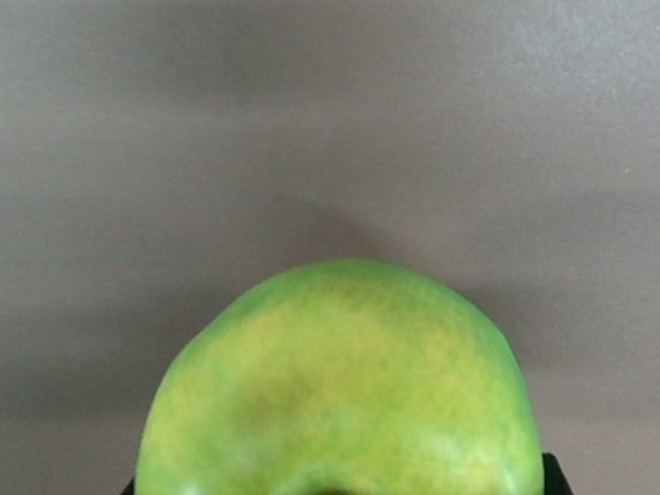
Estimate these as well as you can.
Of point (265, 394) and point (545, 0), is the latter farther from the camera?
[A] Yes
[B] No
A
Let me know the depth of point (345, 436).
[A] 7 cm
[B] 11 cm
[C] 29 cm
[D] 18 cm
B
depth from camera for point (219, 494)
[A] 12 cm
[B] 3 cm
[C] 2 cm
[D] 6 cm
A
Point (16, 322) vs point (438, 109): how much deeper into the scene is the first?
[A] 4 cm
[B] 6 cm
A
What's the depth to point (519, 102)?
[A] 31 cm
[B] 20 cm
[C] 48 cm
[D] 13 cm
B
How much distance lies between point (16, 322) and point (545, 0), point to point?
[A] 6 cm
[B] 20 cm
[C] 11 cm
B
